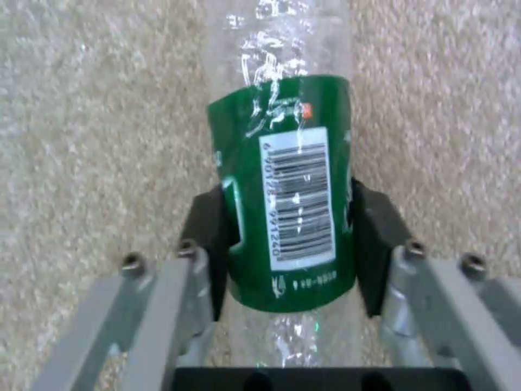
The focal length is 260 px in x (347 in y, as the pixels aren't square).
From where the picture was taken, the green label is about 9 centimetres away.
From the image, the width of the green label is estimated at 5 centimetres.
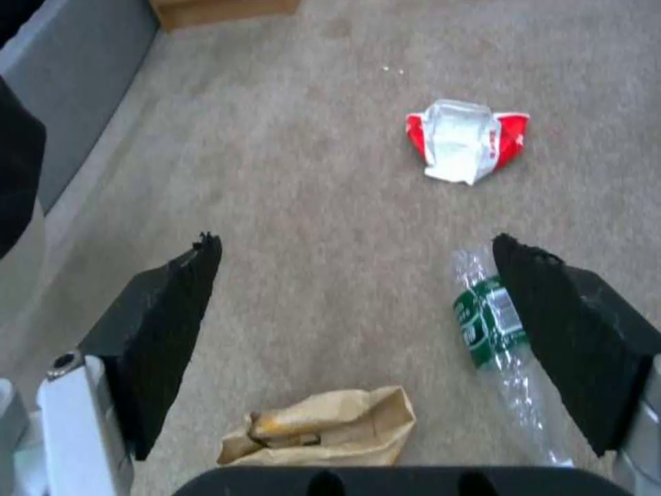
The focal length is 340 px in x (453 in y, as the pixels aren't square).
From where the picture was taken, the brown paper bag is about 32 centimetres away.
